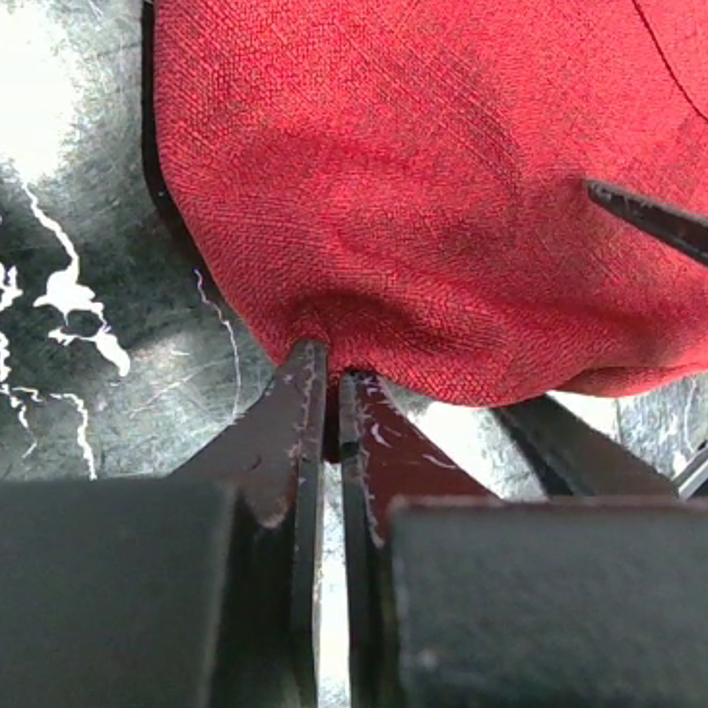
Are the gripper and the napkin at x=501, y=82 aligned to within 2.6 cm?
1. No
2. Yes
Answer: 1
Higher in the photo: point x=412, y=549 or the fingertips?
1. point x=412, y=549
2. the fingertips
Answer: 2
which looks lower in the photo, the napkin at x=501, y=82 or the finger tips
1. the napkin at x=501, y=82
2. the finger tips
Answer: 2
